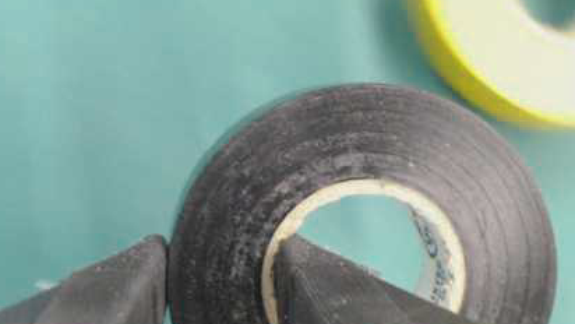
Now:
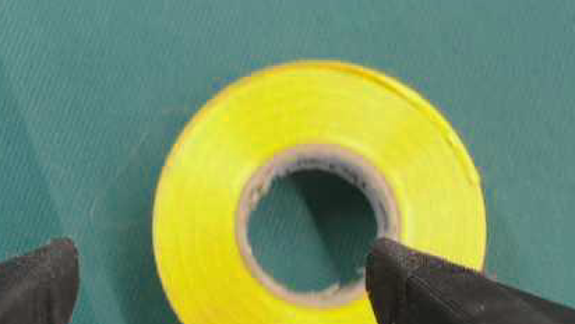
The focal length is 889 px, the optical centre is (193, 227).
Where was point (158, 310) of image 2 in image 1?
[393, 21]
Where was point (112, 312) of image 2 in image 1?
[356, 8]
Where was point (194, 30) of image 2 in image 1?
out of view
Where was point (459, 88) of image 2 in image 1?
out of view
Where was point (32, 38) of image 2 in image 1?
out of view
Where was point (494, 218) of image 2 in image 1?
out of view
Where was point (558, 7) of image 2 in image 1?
out of view
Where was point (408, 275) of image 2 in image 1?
on the gripper
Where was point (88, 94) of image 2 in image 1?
out of view
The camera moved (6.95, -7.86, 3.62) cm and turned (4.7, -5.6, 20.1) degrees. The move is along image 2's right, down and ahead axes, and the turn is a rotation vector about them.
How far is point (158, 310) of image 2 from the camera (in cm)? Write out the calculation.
In image 1: (393, 21)
Lens distortion: small
With the camera's turn undone = (393, 21) rotated by (-4.7, 5.6, -20.1) degrees = (408, 20)
Disparity in y = 20 - 310 = -290 px
Pixels from centre = 20 - 227 = -207 px
Depth = (focal length * move down - pixels from centre * move ahead) / disparity = (889 * (-7.86) - (-207) * 3.62) / (-290) = (-6987.54 - (-749.34)) / (-290) = -6238.2 / (-290) = 21.5 cm
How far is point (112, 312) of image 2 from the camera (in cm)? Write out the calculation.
In image 1: (356, 8)
Lens distortion: small
With the camera's turn undone = (356, 8) rotated by (-4.7, 5.6, -20.1) degrees = (368, 22)
Disparity in y = 22 - 312 = -290 px
Pixels from centre = 22 - 227 = -205 px
Depth = (focal length * move down - pixels from centre * move ahead) / disparity = (889 * (-7.86) - (-205) * 3.62) / (-290) = (-6987.54 - (-742.1)) / (-290) = -6245.44 / (-290) = 21.5 cm
